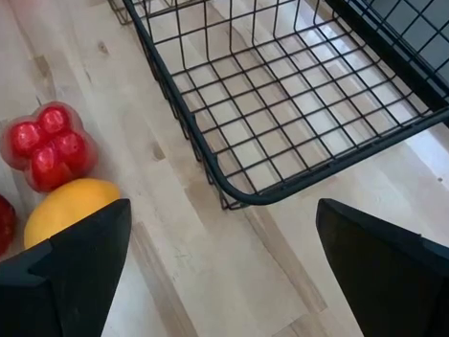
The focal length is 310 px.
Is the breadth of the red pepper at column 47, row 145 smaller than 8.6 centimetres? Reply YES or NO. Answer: YES.
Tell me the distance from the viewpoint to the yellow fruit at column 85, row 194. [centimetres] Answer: 22.4 centimetres.
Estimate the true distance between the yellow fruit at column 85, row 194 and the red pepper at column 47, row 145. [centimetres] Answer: 4.4 centimetres.
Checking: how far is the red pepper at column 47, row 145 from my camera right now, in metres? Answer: 0.219 metres.
